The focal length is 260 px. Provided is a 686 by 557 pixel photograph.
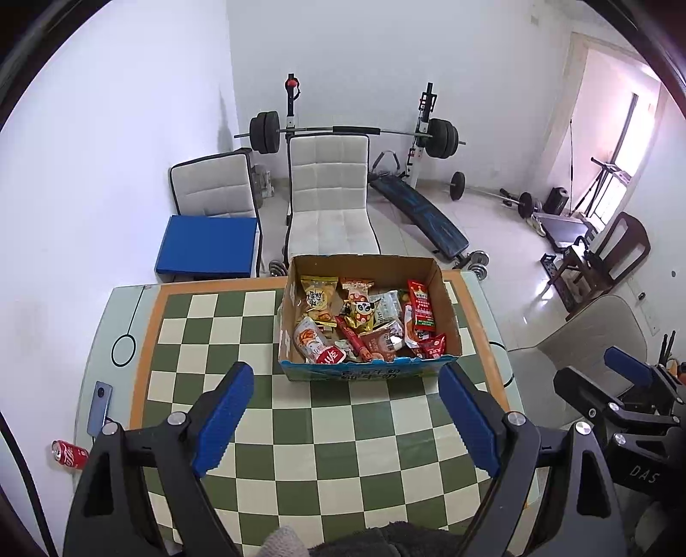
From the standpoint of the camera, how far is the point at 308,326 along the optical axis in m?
0.54

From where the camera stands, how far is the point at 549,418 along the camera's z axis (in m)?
0.67

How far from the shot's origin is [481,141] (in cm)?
190.8

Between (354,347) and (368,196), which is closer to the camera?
(354,347)

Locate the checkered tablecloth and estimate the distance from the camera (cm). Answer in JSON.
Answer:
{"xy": [343, 450], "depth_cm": 42.1}

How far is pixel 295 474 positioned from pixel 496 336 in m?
0.56

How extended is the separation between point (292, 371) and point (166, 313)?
40.7 centimetres

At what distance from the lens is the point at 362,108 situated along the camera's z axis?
1702 mm

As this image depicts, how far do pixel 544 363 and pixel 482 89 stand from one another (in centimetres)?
214.1

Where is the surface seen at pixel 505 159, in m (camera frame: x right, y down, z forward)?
(1.631, -1.332, 2.039)

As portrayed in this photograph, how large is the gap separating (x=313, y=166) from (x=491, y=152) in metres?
1.94

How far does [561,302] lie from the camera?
156.8 centimetres

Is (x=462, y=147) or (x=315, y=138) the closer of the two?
(x=315, y=138)

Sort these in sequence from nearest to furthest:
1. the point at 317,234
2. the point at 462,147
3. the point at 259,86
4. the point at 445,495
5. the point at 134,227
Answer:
1. the point at 445,495
2. the point at 134,227
3. the point at 317,234
4. the point at 259,86
5. the point at 462,147

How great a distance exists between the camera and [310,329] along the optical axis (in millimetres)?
534

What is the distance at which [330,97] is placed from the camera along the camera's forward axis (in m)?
1.61

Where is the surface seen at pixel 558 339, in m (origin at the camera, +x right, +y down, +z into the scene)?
(0.862, 0.197, 0.783)

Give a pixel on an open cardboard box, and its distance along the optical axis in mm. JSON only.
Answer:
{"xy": [369, 373], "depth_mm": 462}

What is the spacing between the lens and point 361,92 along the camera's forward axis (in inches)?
62.36
